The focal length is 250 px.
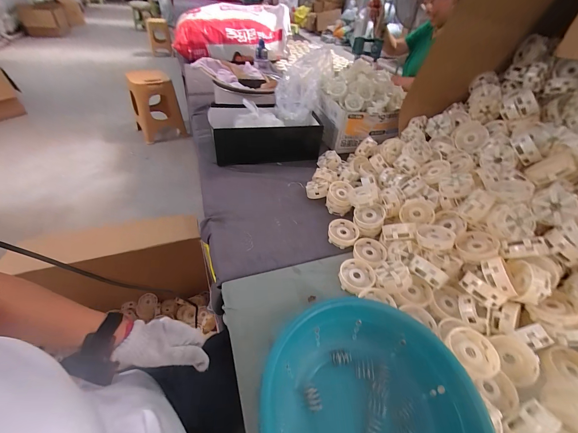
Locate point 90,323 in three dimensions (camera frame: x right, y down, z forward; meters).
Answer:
(-0.285, 0.155, 0.366)

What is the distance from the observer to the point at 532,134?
0.590m

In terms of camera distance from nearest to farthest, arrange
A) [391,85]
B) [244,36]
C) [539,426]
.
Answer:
1. [539,426]
2. [391,85]
3. [244,36]

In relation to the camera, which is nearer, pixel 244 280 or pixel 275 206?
pixel 244 280

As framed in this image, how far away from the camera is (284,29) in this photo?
7.236 ft

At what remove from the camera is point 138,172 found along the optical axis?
75.52 inches

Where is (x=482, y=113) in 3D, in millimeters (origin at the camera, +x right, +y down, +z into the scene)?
(505, -268, 664)

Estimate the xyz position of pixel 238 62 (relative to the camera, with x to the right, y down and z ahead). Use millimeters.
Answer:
(-378, -1168, 1924)

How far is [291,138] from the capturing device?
78.3cm

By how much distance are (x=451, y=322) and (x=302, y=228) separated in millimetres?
336

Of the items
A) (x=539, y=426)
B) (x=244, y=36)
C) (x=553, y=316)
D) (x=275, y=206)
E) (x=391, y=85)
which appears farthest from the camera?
(x=244, y=36)

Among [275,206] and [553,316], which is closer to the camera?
[553,316]

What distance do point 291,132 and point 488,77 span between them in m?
0.532

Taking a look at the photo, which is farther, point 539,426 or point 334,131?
point 334,131

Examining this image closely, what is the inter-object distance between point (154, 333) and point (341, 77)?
84.3 cm

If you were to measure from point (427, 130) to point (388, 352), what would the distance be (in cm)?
62.2

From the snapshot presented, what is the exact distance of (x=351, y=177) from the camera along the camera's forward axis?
677mm

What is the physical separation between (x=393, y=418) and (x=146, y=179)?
1.975 meters

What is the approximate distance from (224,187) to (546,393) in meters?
0.726

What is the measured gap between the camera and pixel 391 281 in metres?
0.470

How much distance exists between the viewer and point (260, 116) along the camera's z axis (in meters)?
0.777

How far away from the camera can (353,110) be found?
766 mm

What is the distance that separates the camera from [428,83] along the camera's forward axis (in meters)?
0.683
